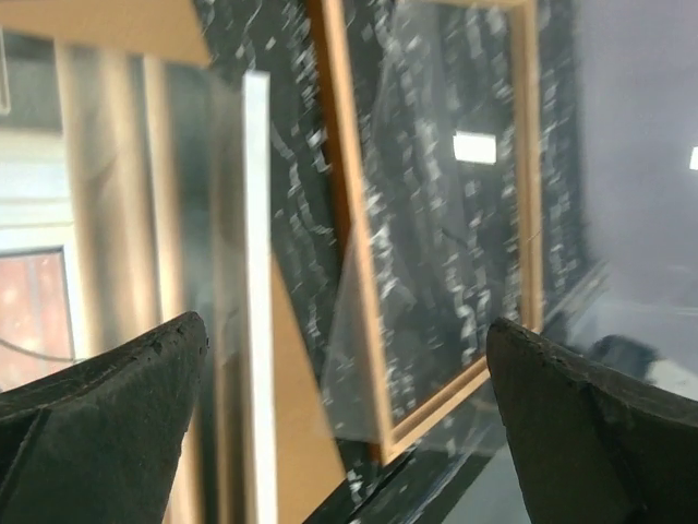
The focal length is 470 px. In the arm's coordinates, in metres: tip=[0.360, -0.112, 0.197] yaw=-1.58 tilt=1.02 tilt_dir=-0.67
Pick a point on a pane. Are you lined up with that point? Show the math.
Pane: pixel (5, 289)
Where the gripper would land if lowered straight down: (132, 265)
Gap right in the picture ≈ -0.062 m
Gap up in the picture ≈ -0.006 m
Picture right, in the arm's axes = (cos(yaw), sin(yaw)) = (cos(-1.58), sin(-1.58)) = (-0.009, -1.000)
Picture up, in the arm's axes = (-sin(yaw), cos(yaw)) = (1.000, -0.009)
Move = gap right × picture right + gap up × picture up = -0.062 × (-0.009, -1.000) + (-0.006) × (1.000, -0.009) = (-0.005, 0.062) m
Goal = tip + move = (0.360, -0.112) + (-0.005, 0.062) = (0.355, -0.050) m
Length of the move = √((-0.005)² + 0.062²) = 0.062 m
Lined up (within 0.02 m)? 0.062 ≥ 0.02, so no
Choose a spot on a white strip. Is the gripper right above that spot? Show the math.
White strip: pixel (256, 115)
Where the gripper would land if lowered straight down: (132, 265)
Gap right in the picture ≈ 0.086 m
Gap up in the picture ≈ 0.096 m
Picture right, in the arm's axes = (cos(yaw), sin(yaw)) = (cos(-1.58), sin(-1.58)) = (-0.009, -1.000)
Picture up, in the arm's axes = (-sin(yaw), cos(yaw)) = (1.000, -0.009)
Move = gap right × picture right + gap up × picture up = 0.086 × (-0.009, -1.000) + 0.096 × (1.000, -0.009) = (0.095, -0.087) m
Goal = tip + move = (0.360, -0.112) + (0.095, -0.087) = (0.455, -0.199) m
Length of the move = √(0.095² + (-0.087)²) = 0.129 m
Lined up (within 0.02 m)? 0.129 ≥ 0.02, so no
